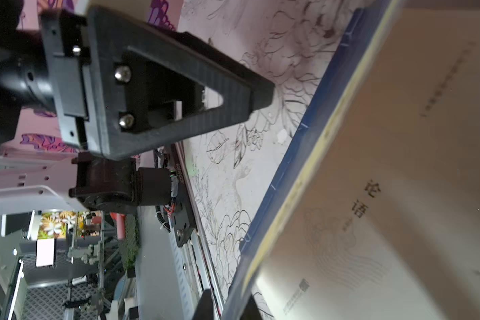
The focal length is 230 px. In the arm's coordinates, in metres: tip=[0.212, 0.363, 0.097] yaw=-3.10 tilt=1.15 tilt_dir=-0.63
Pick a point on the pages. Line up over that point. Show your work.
Pages: at (398, 184)
Where the gripper would land: (347, 270)
Gap right in the picture ≈ 0.031 m
Gap up in the picture ≈ 0.047 m
Picture right, in the arm's axes = (cos(yaw), sin(yaw)) = (cos(-3.10), sin(-3.10)) = (-0.999, -0.042)
Picture up, in the arm's axes = (-sin(yaw), cos(yaw)) = (0.042, -0.999)
Move = gap right × picture right + gap up × picture up = 0.031 × (-0.999, -0.042) + 0.047 × (0.042, -0.999) = (-0.029, -0.048) m
Goal = tip + move = (0.212, 0.363) + (-0.029, -0.048) = (0.183, 0.315) m
Distance to move = √((-0.029)² + (-0.048)²) = 0.056 m
Lined up already (within 0.02 m)? 0.056 ≥ 0.02, so no
